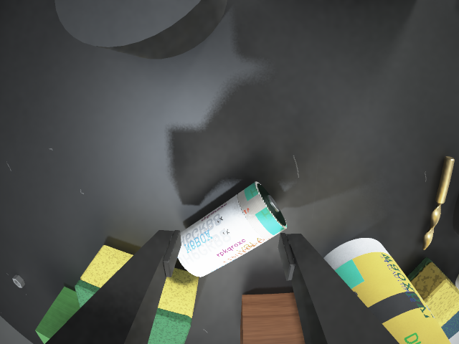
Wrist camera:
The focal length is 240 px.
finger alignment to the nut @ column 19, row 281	left by 219 millimetres / down by 99 millimetres
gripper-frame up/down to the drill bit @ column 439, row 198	up by 5 millimetres
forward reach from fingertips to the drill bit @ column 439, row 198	21 millimetres
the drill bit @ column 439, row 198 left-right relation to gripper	right
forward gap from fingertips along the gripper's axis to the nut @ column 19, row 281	25 millimetres
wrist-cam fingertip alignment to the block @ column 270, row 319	right by 25 millimetres / down by 67 millimetres
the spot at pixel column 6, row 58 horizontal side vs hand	left
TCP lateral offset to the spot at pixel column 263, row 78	right by 15 millimetres
